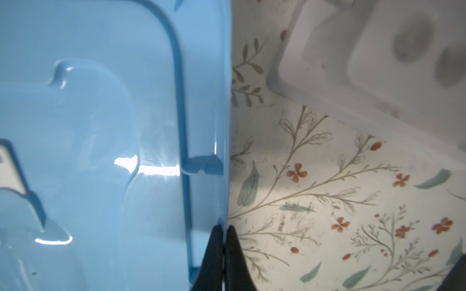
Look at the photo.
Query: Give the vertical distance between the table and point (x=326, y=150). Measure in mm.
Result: approx. 0 millimeters
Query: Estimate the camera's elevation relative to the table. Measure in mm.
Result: approx. 102 millimeters
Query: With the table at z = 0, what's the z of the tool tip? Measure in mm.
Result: approx. 28 millimeters
